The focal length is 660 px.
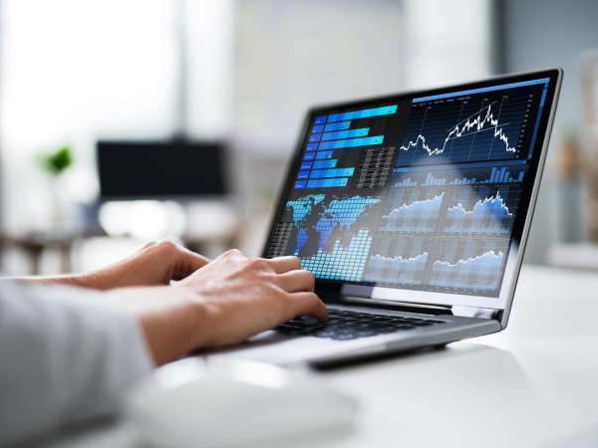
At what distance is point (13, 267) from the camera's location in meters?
4.24

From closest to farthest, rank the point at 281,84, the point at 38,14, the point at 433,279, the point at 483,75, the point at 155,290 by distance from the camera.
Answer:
the point at 155,290
the point at 433,279
the point at 38,14
the point at 281,84
the point at 483,75

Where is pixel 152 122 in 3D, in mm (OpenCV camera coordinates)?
(-1044, -724, 4781)

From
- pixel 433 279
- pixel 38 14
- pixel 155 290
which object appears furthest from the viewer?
pixel 38 14

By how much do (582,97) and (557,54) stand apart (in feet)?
2.40

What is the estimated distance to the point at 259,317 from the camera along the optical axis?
2.01ft

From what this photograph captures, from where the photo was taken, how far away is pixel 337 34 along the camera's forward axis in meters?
5.49

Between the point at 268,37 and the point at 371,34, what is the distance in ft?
3.37

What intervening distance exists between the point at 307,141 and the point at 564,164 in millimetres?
4776

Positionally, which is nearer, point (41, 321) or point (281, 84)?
point (41, 321)

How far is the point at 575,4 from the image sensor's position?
5.59 metres

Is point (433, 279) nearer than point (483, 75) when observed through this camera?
Yes

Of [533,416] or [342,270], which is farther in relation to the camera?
[342,270]

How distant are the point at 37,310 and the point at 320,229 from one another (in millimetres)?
541

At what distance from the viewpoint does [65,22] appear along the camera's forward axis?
4.28 metres

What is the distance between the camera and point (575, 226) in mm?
5630

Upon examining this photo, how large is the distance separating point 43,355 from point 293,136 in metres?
4.94

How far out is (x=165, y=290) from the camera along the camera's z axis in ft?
2.03

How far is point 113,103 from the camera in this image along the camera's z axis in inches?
178

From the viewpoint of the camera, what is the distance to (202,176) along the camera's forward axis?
13.1ft

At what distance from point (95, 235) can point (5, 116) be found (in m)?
1.21

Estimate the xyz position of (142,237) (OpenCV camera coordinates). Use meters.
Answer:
(-0.87, 0.07, 3.72)

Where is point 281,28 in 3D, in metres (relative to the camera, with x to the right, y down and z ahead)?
(-0.14, -1.54, 5.20)
